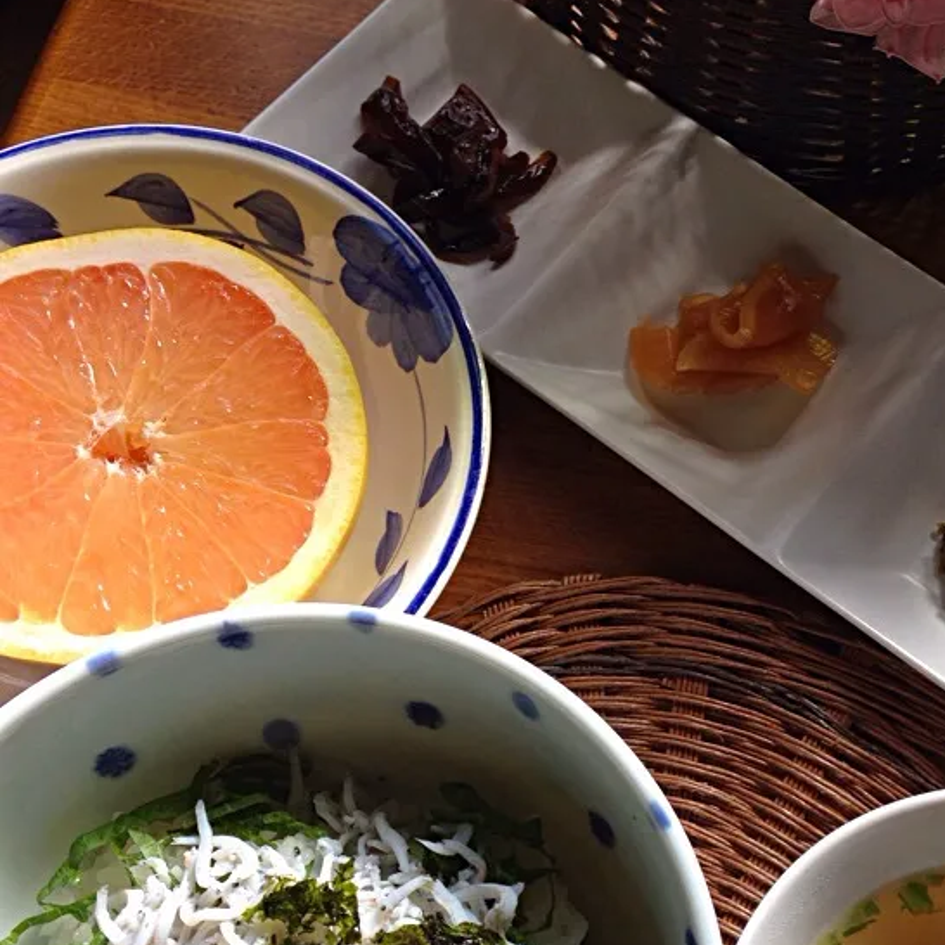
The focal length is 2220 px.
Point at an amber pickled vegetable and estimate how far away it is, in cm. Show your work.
Location: (741, 338)
Edge pixels: (632, 366), (822, 317)
Apparent span = √((822 − 632)² + (366 − 317)²) = 196 px
Real span ≈ 4.5 cm
Distance from the camera = focal length × real span ÷ apparent span = 2220 × 4.5 ÷ 196 = 51.0 cm
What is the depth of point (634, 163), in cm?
52.7
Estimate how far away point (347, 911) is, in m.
0.396
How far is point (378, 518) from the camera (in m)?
0.471
